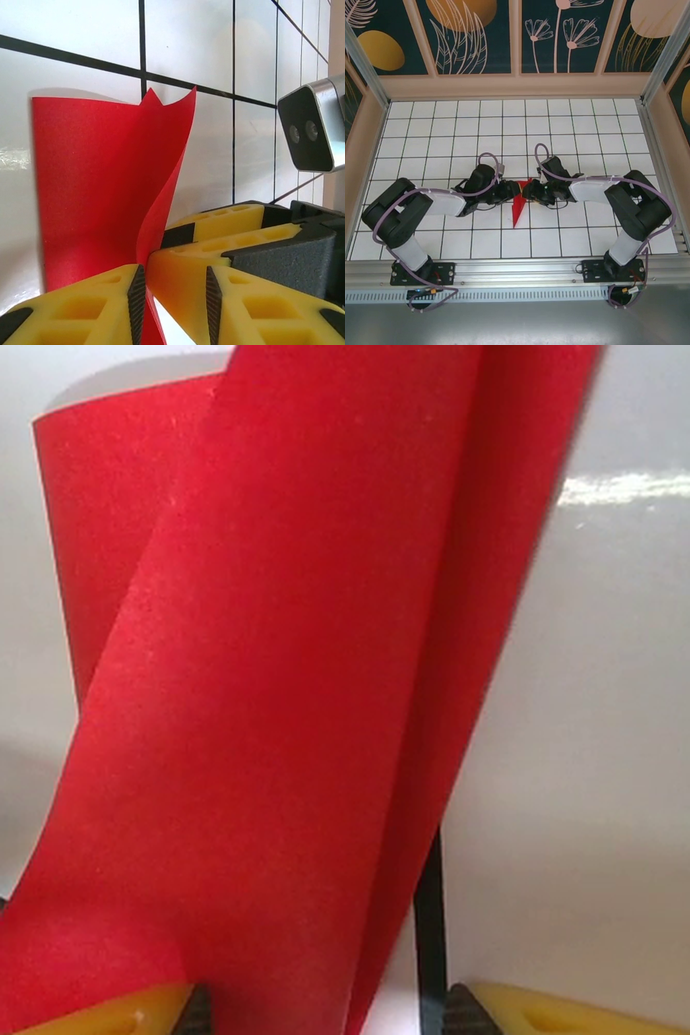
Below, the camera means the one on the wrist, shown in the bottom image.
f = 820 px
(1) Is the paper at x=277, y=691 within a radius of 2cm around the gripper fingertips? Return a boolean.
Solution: false
